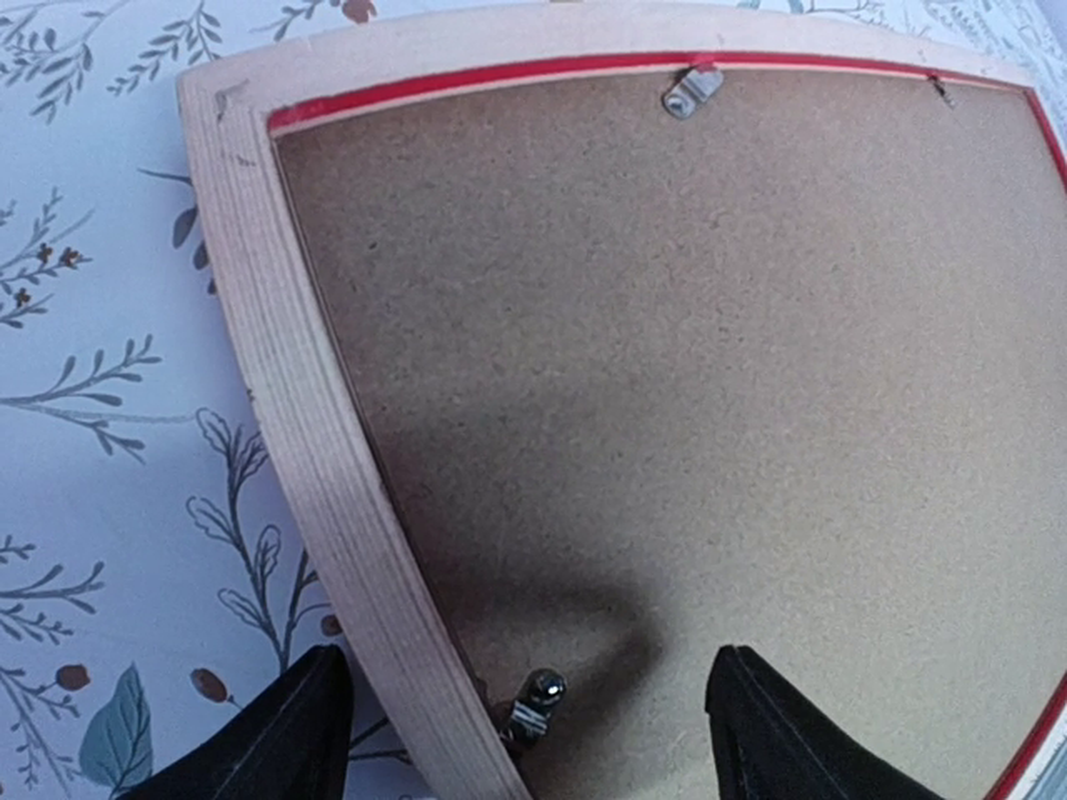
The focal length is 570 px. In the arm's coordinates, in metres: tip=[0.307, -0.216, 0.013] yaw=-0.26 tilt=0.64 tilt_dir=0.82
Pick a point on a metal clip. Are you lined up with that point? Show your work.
Metal clip: at (537, 700)
Going straight down, the gripper lands at: (518, 666)
Error right in the picture ≈ 0.003 m
Error up in the picture ≈ -0.007 m
Picture right, in the arm's axes = (cos(yaw), sin(yaw)) = (cos(-0.26), sin(-0.26)) = (0.966, -0.257)
Picture up, in the arm's axes = (-sin(yaw), cos(yaw)) = (0.257, 0.966)
Move = error right × picture right + error up × picture up = 0.003 × (0.966, -0.257) + (-0.007) × (0.257, 0.966) = (0.001, -0.008) m
New position = tip + move = (0.307, -0.216) + (0.001, -0.008) = (0.308, -0.224) m
Length of the move = √(0.001² + (-0.008)²) = 0.008 m
Lined up (within 0.02 m)? 0.008 < 0.02, so yes
